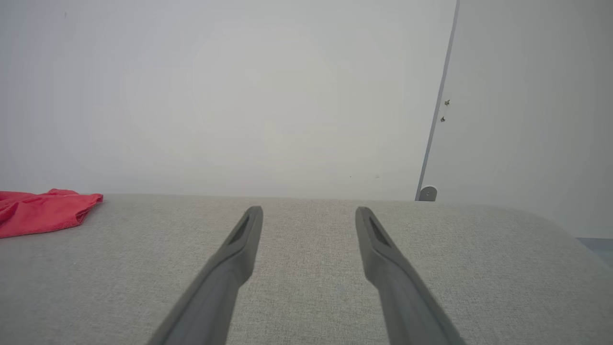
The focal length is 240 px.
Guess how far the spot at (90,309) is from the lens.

~225 mm

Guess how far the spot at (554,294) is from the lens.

~223 mm

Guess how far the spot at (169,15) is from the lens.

~451 mm

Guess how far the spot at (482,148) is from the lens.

~537 mm

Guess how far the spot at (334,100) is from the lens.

~494 mm

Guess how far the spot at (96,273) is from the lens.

~264 mm

